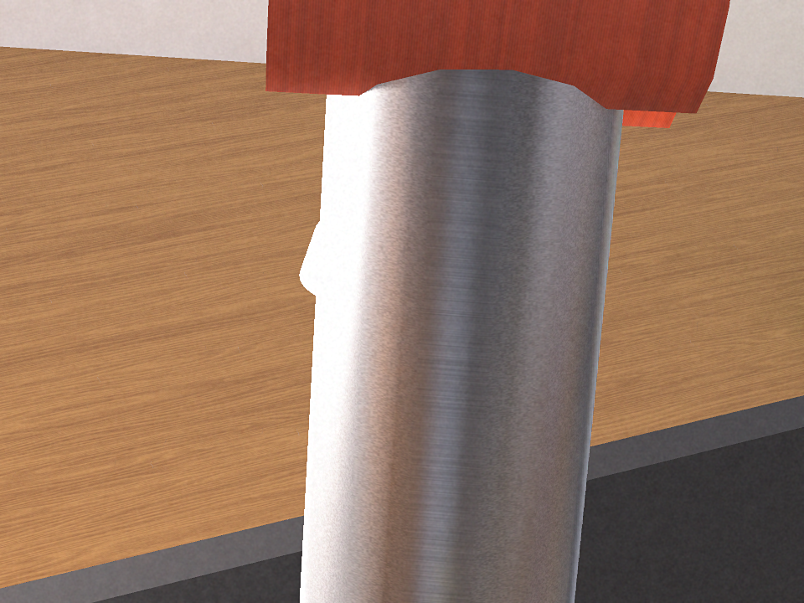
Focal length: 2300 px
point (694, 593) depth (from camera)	101.9 cm
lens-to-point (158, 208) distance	302.4 cm
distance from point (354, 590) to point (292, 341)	211.5 cm
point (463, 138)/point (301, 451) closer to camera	point (463, 138)
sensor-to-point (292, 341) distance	278.6 cm
